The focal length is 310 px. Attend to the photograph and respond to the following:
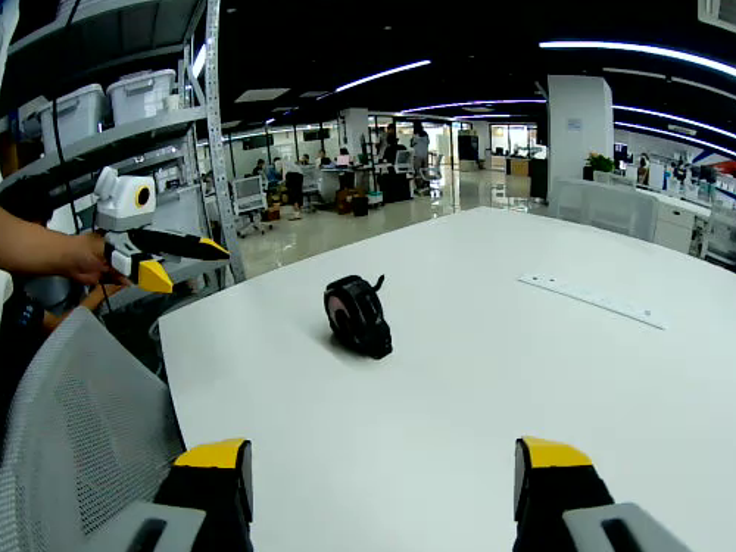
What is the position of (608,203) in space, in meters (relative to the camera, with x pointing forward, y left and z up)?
(0.850, -0.853, 0.277)

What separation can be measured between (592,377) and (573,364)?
33 mm

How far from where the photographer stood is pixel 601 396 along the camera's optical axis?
0.811ft

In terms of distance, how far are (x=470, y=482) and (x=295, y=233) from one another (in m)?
3.964

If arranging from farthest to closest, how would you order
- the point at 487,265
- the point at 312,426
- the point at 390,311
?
1. the point at 487,265
2. the point at 390,311
3. the point at 312,426

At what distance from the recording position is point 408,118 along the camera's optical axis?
17.922 feet

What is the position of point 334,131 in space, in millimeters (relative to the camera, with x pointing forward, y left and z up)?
(5770, 690, 2903)

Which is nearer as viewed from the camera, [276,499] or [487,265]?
[276,499]

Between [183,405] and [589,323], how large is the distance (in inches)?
22.48

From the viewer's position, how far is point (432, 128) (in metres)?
5.375

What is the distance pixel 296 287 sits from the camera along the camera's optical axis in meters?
0.601

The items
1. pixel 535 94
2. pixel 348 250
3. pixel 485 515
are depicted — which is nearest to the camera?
pixel 485 515

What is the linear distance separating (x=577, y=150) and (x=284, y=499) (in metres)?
5.589

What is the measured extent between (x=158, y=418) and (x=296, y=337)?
8.95 inches

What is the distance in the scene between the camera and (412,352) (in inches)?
14.76

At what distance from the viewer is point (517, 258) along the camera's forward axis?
0.633 meters

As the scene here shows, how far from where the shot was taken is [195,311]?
1.816 ft

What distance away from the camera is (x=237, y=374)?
36.2cm

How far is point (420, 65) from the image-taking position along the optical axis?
414.7 cm

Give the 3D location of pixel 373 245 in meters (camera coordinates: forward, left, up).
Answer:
(0.807, -0.013, 0.080)

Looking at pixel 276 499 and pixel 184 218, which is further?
pixel 184 218

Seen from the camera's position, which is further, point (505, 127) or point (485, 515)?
point (505, 127)

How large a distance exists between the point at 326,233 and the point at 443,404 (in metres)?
3.631
